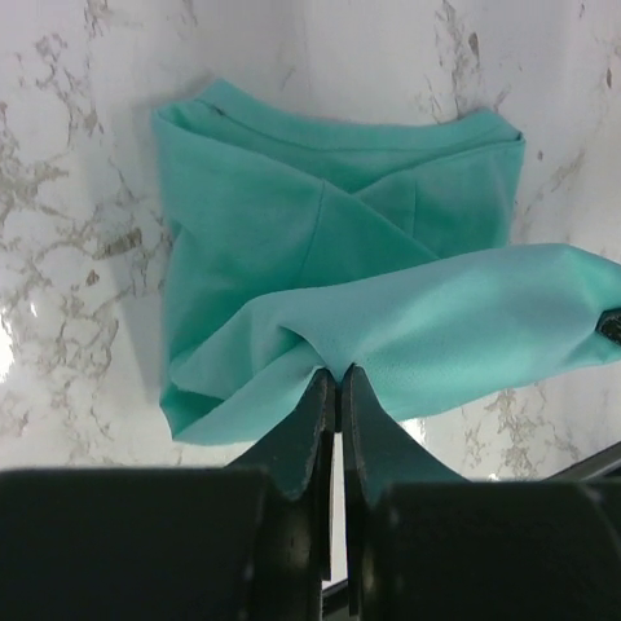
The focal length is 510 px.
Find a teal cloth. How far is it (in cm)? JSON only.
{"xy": [339, 245], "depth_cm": 28.4}
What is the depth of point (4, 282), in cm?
23.6
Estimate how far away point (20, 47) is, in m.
0.212
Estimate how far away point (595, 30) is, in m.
0.348
